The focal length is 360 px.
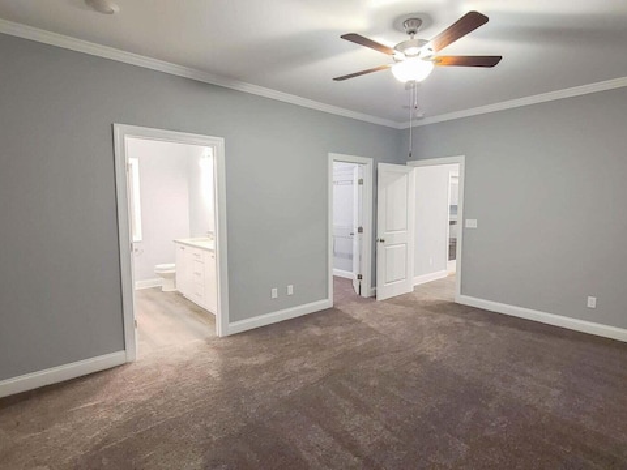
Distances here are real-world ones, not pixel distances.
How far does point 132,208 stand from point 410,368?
5090mm

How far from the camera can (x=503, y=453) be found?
2.01 meters

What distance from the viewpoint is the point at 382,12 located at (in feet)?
7.49

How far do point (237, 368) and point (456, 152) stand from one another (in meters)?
3.88

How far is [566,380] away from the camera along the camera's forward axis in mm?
2791

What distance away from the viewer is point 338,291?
5599 mm

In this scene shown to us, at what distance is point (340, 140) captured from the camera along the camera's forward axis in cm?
471

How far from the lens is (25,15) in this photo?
2460 millimetres

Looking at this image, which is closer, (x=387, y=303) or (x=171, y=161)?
(x=387, y=303)

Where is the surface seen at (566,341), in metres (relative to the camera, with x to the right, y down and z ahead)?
(2.60, 1.09, 3.54)

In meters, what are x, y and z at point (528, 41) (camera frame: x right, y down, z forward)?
(1.63, -1.47, 2.62)

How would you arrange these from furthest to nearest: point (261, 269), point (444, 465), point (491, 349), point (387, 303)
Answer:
point (387, 303) → point (261, 269) → point (491, 349) → point (444, 465)

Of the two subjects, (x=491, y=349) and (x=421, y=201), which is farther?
(x=421, y=201)

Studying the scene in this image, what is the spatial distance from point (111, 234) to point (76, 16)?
1590mm

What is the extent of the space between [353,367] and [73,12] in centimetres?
330

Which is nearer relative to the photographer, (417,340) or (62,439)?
(62,439)

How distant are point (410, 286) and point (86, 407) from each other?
4.35m

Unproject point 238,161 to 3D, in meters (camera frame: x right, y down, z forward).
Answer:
(-0.78, -0.78, 3.81)

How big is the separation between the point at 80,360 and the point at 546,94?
5293 mm

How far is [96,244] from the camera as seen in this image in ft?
9.99

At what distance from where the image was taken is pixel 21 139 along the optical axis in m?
2.70

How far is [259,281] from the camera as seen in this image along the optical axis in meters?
4.08

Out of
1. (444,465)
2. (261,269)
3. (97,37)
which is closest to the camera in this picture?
(444,465)
